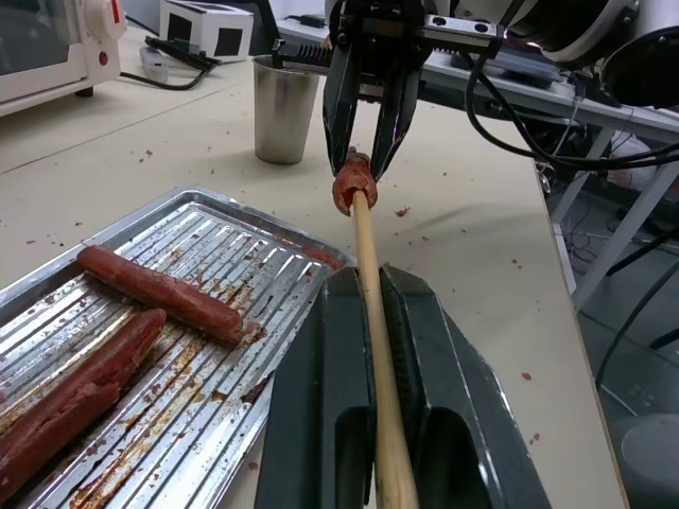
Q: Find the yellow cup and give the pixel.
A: No yellow cup in view, so I can't say.
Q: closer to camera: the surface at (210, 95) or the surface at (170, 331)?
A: the surface at (170, 331)
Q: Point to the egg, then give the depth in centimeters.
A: No egg in view, so I can't say.
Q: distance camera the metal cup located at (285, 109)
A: 36.7 cm
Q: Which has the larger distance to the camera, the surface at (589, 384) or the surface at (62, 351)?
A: the surface at (589, 384)
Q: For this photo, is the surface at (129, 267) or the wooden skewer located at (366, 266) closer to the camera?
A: the wooden skewer located at (366, 266)
